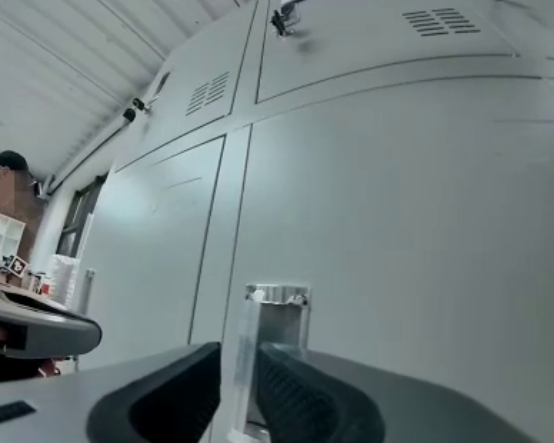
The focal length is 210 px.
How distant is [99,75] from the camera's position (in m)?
1.29

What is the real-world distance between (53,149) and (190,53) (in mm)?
3240

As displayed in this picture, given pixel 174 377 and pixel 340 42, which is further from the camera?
pixel 340 42

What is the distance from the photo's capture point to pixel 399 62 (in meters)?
0.15

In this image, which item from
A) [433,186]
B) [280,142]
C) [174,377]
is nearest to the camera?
[174,377]

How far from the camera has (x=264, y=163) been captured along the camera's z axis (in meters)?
0.17

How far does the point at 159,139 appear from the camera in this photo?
273 millimetres

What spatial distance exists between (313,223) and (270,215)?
0.101 feet

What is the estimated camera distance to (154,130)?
294mm

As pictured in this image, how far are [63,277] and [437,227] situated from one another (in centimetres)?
165.5

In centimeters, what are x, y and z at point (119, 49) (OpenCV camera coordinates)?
(-116.0, -137.7, 115.3)

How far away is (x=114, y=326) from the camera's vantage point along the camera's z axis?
173 millimetres

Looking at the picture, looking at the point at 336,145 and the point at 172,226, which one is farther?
the point at 172,226

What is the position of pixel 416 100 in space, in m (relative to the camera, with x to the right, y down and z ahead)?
(0.101, -0.086, 0.134)

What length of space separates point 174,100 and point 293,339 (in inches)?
14.65

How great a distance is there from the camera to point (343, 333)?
4.07 inches

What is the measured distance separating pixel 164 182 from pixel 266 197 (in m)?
0.14

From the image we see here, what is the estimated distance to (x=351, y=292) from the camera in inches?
4.33

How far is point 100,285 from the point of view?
0.21 metres

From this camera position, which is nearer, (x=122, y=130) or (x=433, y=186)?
(x=433, y=186)

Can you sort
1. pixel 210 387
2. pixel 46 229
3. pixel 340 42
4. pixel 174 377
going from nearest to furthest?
pixel 174 377 < pixel 210 387 < pixel 340 42 < pixel 46 229

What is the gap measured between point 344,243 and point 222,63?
0.32 meters

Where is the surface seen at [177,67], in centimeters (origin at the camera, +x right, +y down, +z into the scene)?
(-20.1, -33.5, 37.9)
